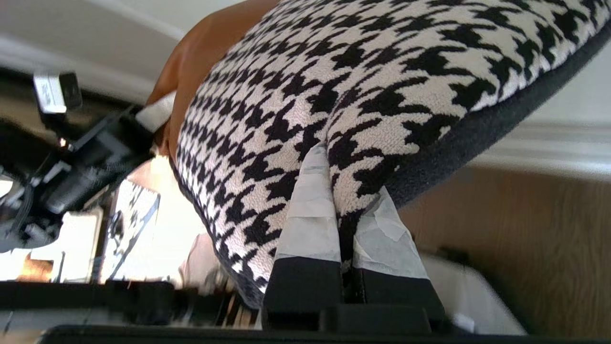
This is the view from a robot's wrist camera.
Assess if pixel (550,142) is at a larger distance from the camera than pixel (449,238). Yes or no?

No.

Which is more close to camera, pixel (247,200) or pixel (587,247)?

Pixel (247,200), it seems.

Where along the depth axis is pixel (525,284), counting from the camera?

Approximately 663 millimetres.

Kindly provide the distance between pixel (550,142) and pixel (555,175).

85 millimetres or so.

